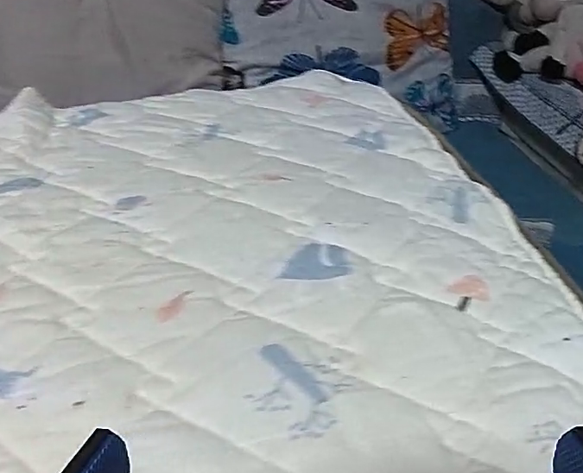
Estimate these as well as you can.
Depth estimate for the point at 108,468, please. No need to be exact. Tell me briefly.

Roughly 10 centimeters from the viewpoint.

Tell me which of the point at 291,38 and the point at 249,247 sits nearer to the lens. Tell me briefly.

The point at 249,247 is the nearer one.

depth check: the point at 291,399 beyond the point at 491,200?

no

What's the range from the camera to the point at 440,61? No need to be exact. Tell me briefly.

I'd estimate 123 centimeters.

Please tell me the depth of the point at 331,22 as seen from the camera. No need to be exact. Tell me briefly.

Its depth is about 112 centimeters.

Say how far the point at 440,61 is from the point at 491,200. No need to be exact. Tell me briefly.

Roughly 94 centimeters in a straight line.

The point at 291,38 from the point at 249,247, distance? No need to be exact. Tell me briefly.

approx 89 centimeters

